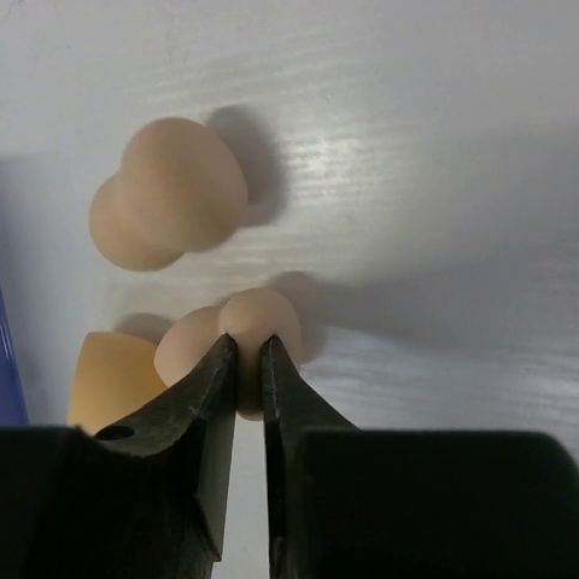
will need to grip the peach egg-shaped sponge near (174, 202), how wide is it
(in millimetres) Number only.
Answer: 34
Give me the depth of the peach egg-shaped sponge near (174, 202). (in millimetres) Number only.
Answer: 123
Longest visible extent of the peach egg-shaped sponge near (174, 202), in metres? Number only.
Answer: 0.049
